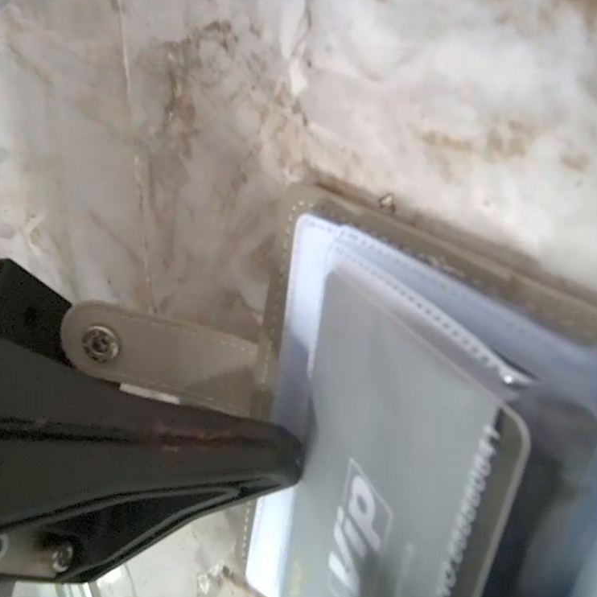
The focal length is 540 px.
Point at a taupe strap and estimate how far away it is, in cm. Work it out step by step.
Position in the image: (125, 343)
Edge pixels: (61, 332), (252, 379)
Size in pixels = sqrt((252 - 61)^2 + (379 - 332)^2) = 197 px
True size: about 5.1 cm
Depth = focal length * true size / size in pixels = 540 * 5.1 / 197 = 14.0 cm
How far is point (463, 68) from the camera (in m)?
0.087
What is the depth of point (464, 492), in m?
0.073
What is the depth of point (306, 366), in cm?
11.5
